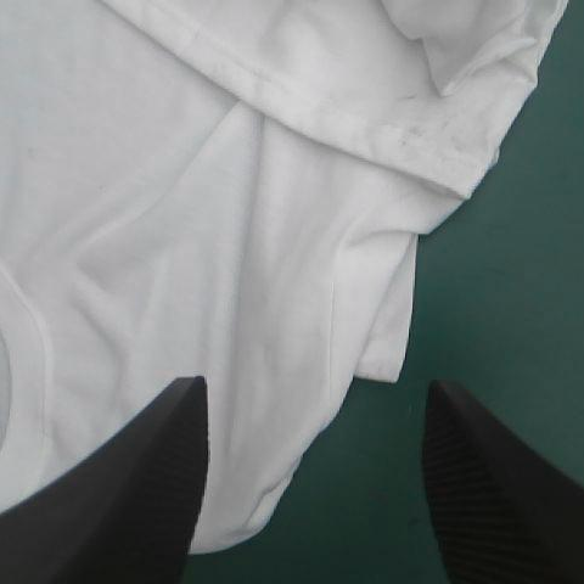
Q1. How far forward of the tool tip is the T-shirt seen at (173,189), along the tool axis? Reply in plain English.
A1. Along where the gripper points, the separation between its tips and the T-shirt seen at (173,189) is 20.0 cm.

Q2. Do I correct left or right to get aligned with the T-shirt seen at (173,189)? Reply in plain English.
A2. The lateral correction needed for the T-shirt seen at (173,189) is to the left.

